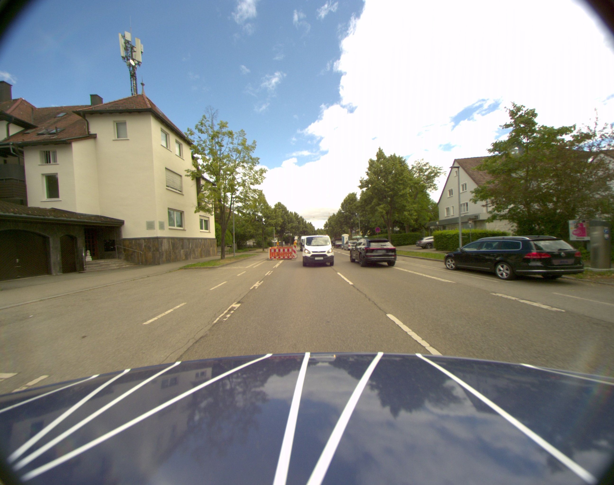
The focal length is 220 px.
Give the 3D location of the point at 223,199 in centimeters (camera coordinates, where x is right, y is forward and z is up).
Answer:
(-600, 1527, 325)

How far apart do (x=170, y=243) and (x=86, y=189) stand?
598cm

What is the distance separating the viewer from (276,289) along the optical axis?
7.74m

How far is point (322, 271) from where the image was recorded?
40.2 ft

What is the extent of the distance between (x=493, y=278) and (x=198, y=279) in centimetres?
1277

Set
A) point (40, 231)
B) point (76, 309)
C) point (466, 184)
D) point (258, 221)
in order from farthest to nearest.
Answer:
point (258, 221) → point (466, 184) → point (40, 231) → point (76, 309)

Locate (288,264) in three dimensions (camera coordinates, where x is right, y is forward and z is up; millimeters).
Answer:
(-1502, 16267, -1463)

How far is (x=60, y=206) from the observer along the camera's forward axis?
1369cm

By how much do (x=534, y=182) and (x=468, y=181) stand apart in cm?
1679

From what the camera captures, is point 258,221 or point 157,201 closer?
point 157,201

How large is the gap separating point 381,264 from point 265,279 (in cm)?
555

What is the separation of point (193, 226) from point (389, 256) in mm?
17690

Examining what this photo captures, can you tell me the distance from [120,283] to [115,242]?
24.9ft

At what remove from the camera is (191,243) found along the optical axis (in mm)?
19483

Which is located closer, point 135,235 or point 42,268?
point 42,268

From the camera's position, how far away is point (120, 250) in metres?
15.1

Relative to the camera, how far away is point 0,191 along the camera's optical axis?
13015 mm

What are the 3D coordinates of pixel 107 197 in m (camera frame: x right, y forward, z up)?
(-14.11, 15.16, 3.31)

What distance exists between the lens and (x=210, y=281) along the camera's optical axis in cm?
971

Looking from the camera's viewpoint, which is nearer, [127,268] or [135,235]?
[127,268]

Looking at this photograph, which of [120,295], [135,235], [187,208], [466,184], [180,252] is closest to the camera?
[120,295]

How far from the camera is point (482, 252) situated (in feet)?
28.1

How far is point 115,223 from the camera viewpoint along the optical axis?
14.8 m
